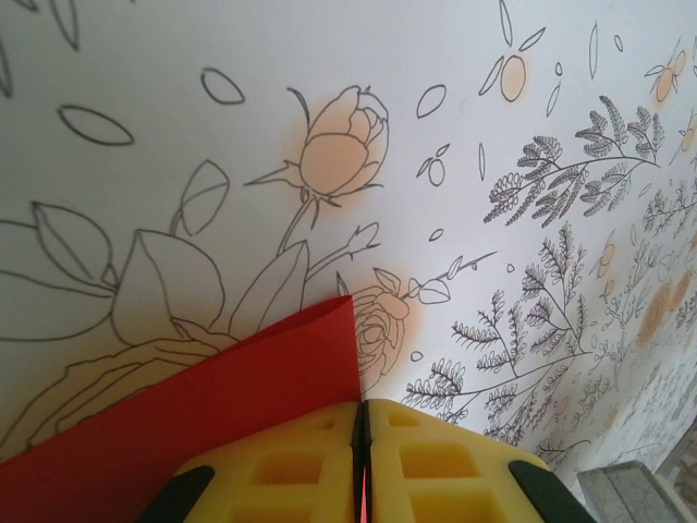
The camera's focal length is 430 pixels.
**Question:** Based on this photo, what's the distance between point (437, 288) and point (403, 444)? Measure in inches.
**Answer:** around 1.5 inches

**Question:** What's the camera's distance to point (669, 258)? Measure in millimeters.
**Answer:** around 216 millimeters

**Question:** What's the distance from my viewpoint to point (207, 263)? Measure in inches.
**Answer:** around 2.4 inches

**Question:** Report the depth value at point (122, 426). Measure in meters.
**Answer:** around 0.060 meters

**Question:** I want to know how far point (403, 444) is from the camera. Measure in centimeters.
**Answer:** around 7.0 centimeters

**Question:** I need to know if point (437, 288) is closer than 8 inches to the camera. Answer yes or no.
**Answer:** yes

